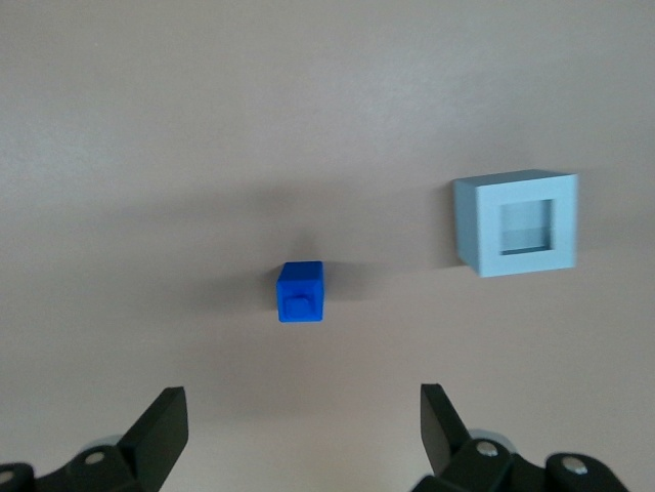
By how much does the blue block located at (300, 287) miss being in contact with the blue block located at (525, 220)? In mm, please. 150 millimeters.
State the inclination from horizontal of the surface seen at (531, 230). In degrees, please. 4°.
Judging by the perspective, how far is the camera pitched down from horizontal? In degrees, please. 76°.
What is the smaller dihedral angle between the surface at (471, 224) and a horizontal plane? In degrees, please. 89°.
